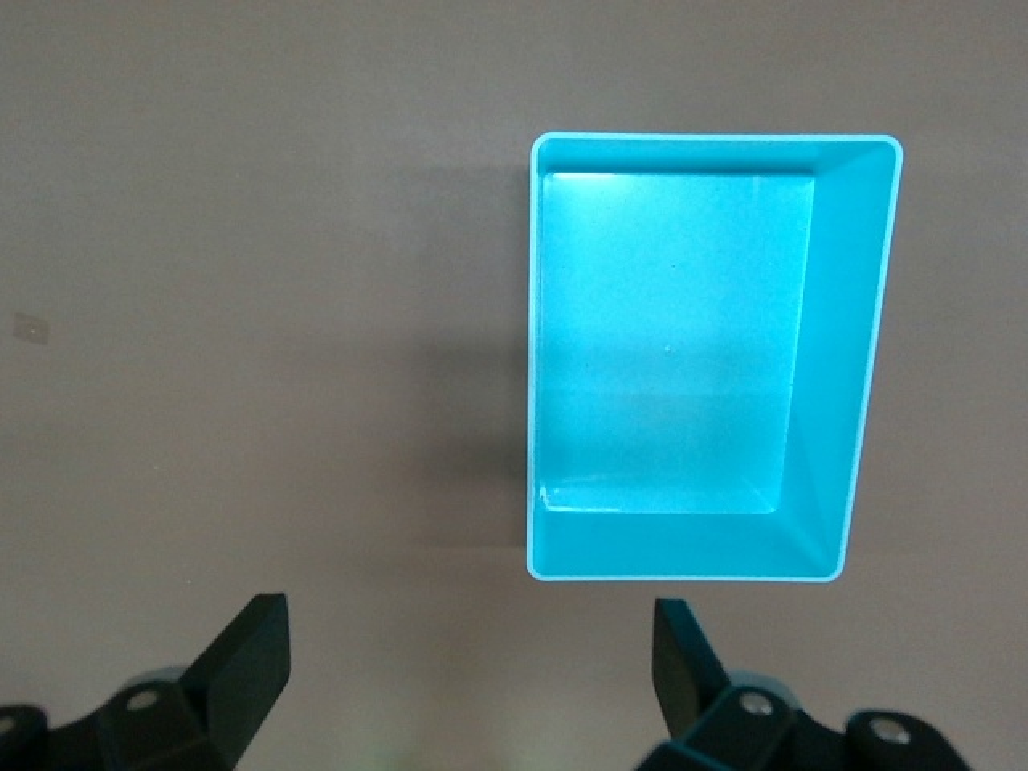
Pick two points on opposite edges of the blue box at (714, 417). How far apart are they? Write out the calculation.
Actual size ≈ 31.5 cm
Edge pixels: (713, 578), (716, 135)
Apparent size = sqrt((716 - 713)^2 + (578 - 135)^2) = 443 px
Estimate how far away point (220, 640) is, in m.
0.13
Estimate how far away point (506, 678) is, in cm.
60.6
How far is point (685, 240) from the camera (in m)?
0.51
